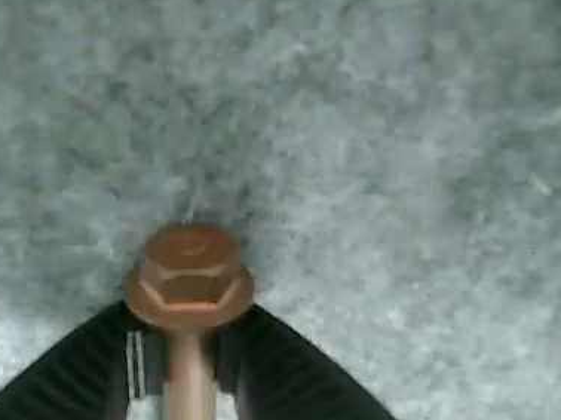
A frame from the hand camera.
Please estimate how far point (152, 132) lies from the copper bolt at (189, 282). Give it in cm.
2.4
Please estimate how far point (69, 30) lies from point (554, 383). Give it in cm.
11.8
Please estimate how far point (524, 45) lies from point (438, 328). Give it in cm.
5.5
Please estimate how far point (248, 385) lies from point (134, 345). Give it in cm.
2.1
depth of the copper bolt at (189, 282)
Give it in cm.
10.3
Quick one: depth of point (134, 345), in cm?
11.0
